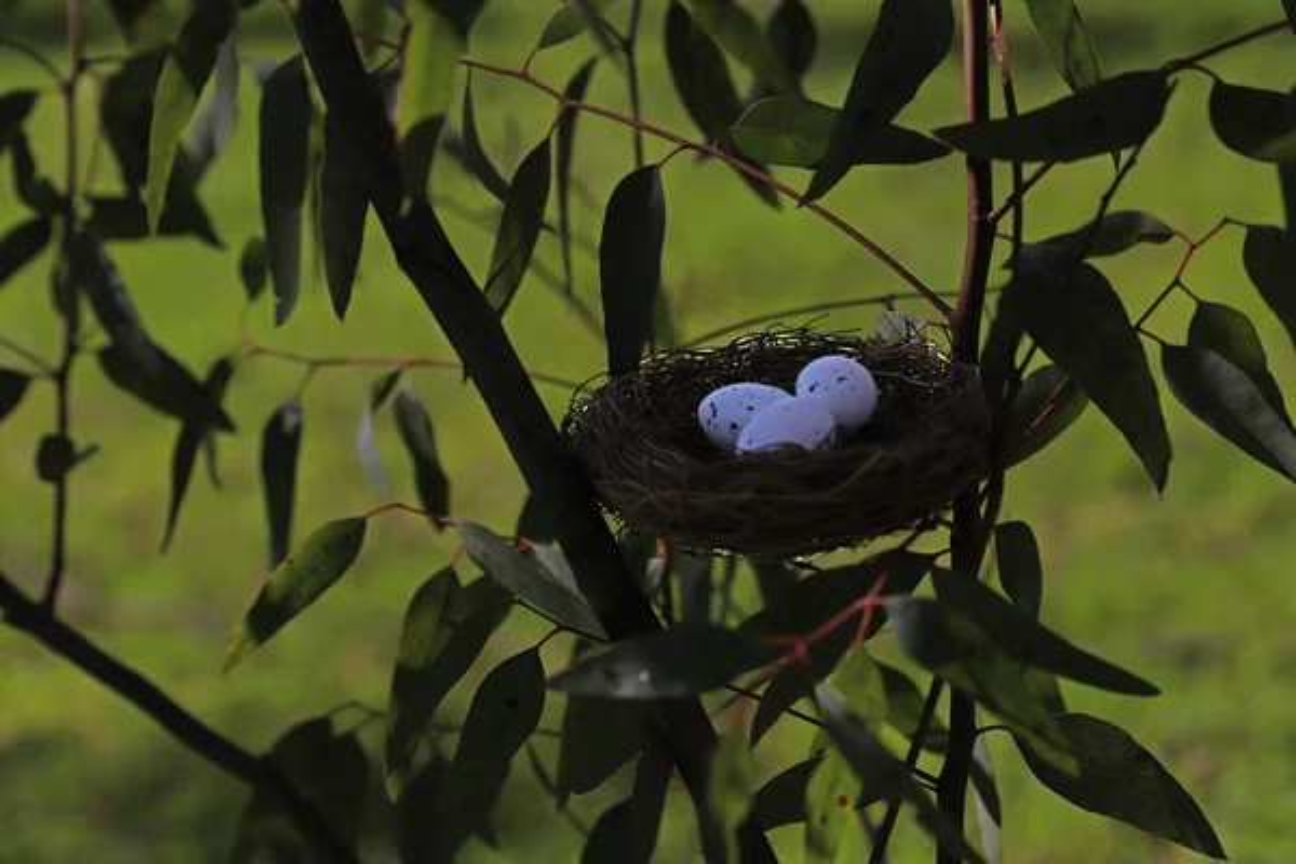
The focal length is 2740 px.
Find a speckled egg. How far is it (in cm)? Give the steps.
Pixel: (735, 411)
Opposite edges: (703, 430), (776, 387)
Apparent span = sqrt((776 - 703)^2 + (430 - 387)^2) = 85 px
Actual span ≈ 2.5 cm
Distance = focal length * actual span / apparent span = 2740 * 2.5 / 85 = 80.6 cm
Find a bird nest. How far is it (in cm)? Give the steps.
Pixel: (783, 482)
Opposite edges: (575, 456), (986, 439)
Apparent span = sqrt((986 - 575)^2 + (456 - 439)^2) = 411 px
Actual span ≈ 10.4 cm
Distance = focal length * actual span / apparent span = 2740 * 10.4 / 411 = 69.3 cm
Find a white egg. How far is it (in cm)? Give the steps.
Pixel: (789, 426)
Opposite edges: (741, 435), (832, 420)
Apparent span = sqrt((832 - 741)^2 + (435 - 420)^2) = 92 px
Actual span ≈ 2.6 cm
Distance = focal length * actual span / apparent span = 2740 * 2.6 / 92 = 77.4 cm
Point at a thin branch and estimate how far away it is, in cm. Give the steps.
Pixel: (726, 160)
Opposite edges: (463, 61), (947, 303)
Apparent span = sqrt((947 - 463)^2 + (303 - 61)^2) = 541 px
Actual span ≈ 13.3 cm
Distance = focal length * actual span / apparent span = 2740 * 13.3 / 541 = 67.4 cm
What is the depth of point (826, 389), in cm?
78.5
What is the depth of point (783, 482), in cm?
68.2
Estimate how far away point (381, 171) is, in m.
0.630
